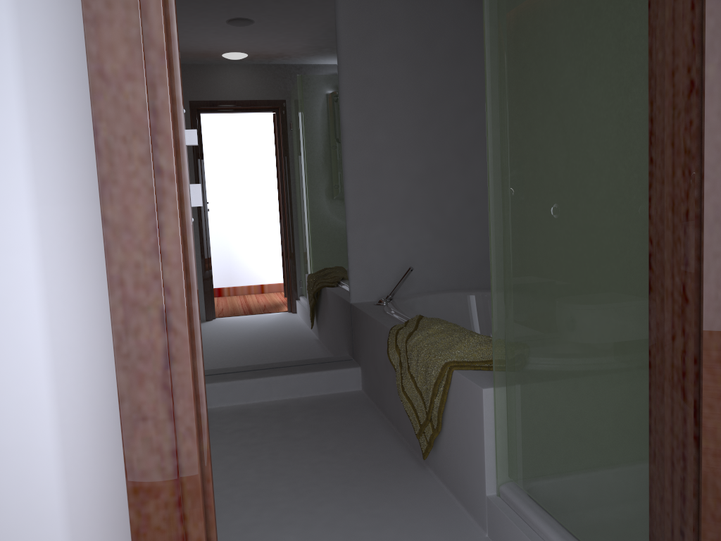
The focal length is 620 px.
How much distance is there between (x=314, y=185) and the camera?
134 inches

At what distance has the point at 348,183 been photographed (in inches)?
136

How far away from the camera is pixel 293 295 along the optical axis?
11.2 feet

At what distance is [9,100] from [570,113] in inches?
43.9

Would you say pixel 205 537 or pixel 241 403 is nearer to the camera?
pixel 205 537

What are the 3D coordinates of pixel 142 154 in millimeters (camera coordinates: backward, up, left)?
(-670, 124, 234)

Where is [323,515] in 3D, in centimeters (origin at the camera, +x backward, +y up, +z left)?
(-204, -80, 12)

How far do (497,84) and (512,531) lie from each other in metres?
1.22

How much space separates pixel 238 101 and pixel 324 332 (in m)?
1.32

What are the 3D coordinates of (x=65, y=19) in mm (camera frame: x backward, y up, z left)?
(-688, 277, 325)

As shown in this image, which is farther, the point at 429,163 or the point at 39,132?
the point at 429,163

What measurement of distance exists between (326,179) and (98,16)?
278cm

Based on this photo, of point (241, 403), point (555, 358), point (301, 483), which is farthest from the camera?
point (241, 403)

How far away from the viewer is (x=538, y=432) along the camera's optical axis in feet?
5.36

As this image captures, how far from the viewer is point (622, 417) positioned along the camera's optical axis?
129cm

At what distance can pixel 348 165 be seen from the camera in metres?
3.46

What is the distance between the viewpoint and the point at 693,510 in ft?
3.04

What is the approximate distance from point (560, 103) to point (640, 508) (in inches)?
34.6

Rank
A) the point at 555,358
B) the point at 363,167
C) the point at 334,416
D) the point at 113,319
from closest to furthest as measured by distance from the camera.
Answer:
the point at 113,319
the point at 555,358
the point at 334,416
the point at 363,167

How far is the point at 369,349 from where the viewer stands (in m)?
3.16

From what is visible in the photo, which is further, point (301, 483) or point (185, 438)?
point (301, 483)

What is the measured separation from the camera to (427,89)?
3522 mm

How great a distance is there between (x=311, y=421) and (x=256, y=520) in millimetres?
923
